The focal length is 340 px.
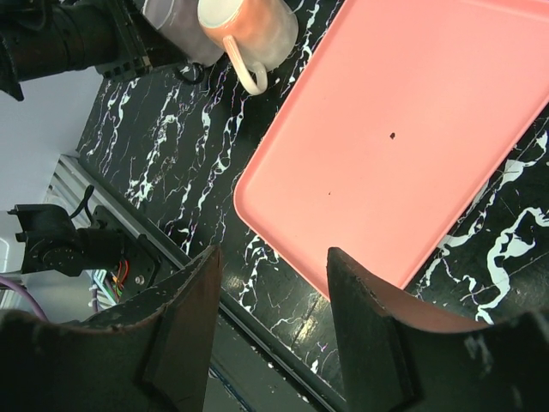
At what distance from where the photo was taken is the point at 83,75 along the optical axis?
64.0 cm

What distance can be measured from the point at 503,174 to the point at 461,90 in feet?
0.27

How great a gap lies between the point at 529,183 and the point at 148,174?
0.48 m

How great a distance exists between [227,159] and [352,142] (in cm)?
17.0

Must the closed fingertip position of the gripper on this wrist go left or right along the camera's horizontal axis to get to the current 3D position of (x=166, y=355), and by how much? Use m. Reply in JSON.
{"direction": "left", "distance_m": 0.024}

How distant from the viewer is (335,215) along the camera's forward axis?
344 millimetres

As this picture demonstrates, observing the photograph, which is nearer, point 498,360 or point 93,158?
point 498,360

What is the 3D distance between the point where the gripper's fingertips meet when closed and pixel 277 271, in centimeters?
23.3

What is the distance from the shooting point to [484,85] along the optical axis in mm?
284

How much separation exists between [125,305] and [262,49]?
14.15 inches

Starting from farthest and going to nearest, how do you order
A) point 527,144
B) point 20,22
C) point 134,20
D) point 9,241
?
1. point 9,241
2. point 134,20
3. point 20,22
4. point 527,144

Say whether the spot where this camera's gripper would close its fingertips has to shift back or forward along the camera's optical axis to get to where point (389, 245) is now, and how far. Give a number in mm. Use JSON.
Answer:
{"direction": "forward", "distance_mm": 162}

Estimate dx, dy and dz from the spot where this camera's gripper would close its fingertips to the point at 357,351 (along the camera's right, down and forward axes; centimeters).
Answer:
(2.4, 2.0, -5.5)

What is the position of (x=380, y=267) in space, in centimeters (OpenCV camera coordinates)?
(9.6, 5.4, 31.3)

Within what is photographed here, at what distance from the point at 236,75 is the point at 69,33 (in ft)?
0.64

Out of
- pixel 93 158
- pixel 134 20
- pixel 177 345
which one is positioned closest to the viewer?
pixel 177 345

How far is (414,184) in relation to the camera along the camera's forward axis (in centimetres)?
30.5

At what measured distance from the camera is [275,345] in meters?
0.37

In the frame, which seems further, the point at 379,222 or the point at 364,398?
the point at 379,222

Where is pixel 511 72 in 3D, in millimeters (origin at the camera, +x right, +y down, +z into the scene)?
(193, -113, 274)

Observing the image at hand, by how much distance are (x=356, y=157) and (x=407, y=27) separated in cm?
13.6

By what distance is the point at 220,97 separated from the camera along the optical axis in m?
0.46

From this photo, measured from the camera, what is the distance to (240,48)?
0.37m

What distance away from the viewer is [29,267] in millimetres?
414

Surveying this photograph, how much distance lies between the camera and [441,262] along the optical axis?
28.8cm

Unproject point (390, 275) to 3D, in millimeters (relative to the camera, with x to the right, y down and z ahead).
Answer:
(103, 61, 307)

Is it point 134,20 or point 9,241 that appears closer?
point 134,20
